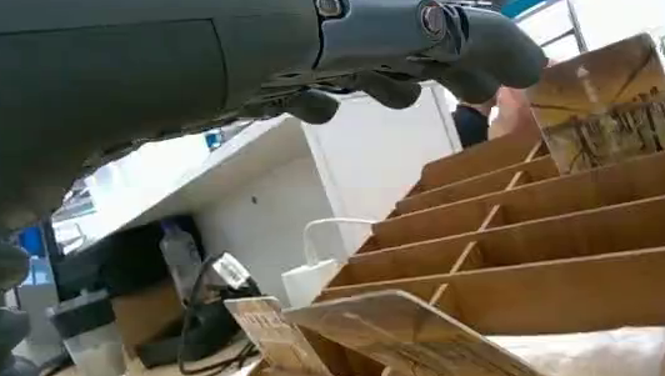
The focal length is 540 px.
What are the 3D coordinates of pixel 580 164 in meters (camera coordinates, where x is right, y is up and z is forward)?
(0.101, 0.010, 0.208)

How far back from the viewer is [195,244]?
1106 millimetres

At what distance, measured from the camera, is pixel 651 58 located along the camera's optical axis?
17.7cm

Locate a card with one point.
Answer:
(429, 341)

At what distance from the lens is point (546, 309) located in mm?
180

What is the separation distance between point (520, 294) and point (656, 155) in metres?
0.070

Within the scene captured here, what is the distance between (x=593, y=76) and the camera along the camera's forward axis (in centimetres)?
19.2

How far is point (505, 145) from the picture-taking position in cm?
27.8

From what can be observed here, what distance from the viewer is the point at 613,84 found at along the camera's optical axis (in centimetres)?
18.8

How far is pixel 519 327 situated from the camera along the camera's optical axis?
19.1 cm

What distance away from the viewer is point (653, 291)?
0.150 m

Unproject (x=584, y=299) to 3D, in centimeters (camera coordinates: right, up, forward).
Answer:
(8.4, -3.7, 16.8)

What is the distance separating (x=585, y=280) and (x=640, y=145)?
0.202ft

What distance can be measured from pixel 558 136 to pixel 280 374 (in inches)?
6.06
